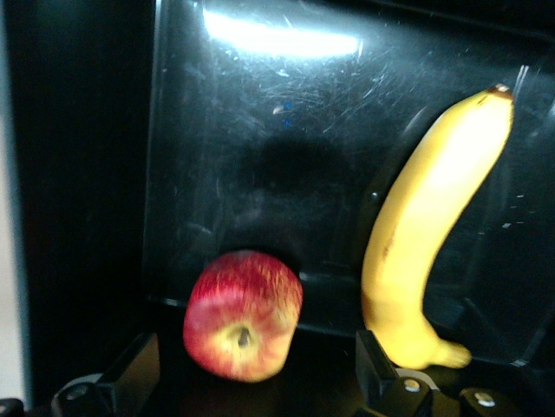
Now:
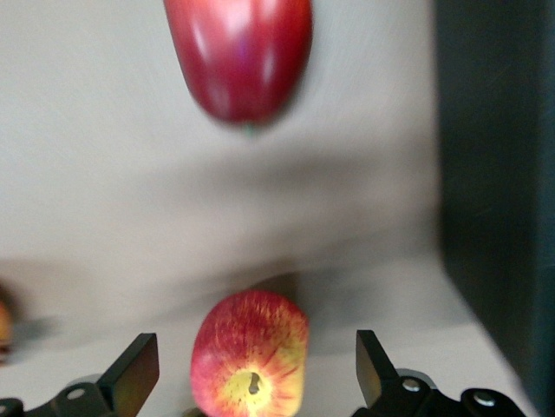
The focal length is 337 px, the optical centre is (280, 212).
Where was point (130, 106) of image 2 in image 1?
out of view
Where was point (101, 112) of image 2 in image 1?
out of view
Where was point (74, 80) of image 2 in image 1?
out of view
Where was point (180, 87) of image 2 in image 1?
out of view
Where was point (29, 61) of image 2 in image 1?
out of view
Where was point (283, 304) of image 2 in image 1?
moved
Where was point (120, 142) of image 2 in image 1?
out of view
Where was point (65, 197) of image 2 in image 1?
out of view
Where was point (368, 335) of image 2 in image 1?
on the gripper
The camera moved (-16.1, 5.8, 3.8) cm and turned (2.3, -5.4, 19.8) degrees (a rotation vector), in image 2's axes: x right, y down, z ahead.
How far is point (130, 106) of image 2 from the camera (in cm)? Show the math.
In image 1: out of view, so can't triangulate
Depth by eye ≈ 18.7 cm
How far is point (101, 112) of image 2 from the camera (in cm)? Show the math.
In image 1: out of view, so can't triangulate
Depth by eye ≈ 18.8 cm
